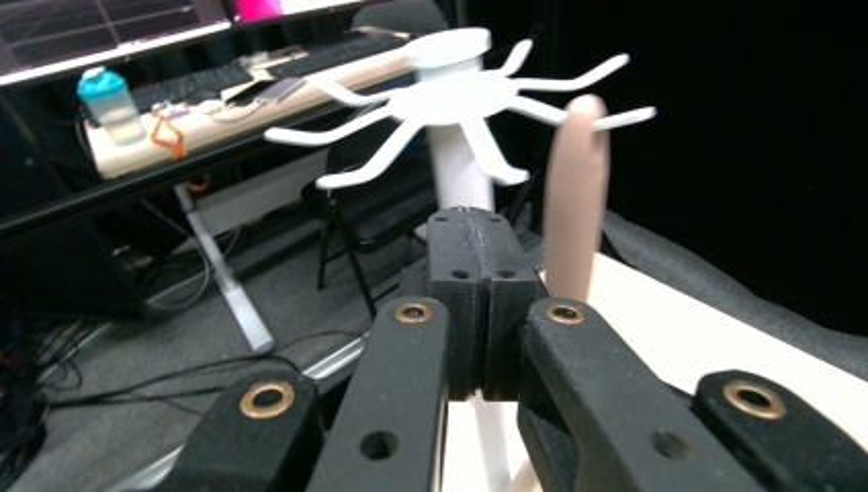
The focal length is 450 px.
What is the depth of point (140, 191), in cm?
84.1
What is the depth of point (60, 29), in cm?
109.9
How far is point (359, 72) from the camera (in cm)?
124.9
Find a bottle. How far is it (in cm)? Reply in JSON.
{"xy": [107, 103], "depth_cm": 97.5}
